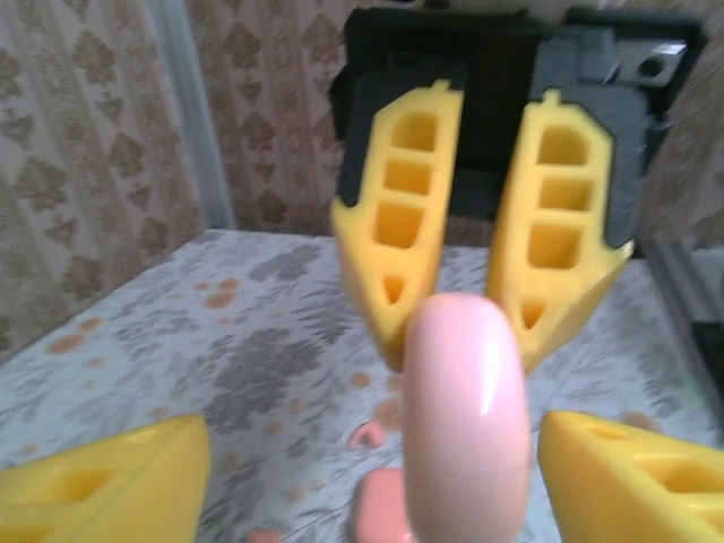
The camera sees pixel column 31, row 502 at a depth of six centimetres.
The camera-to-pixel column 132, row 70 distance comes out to sixty-seven centimetres.
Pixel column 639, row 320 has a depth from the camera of forty-eight centimetres.
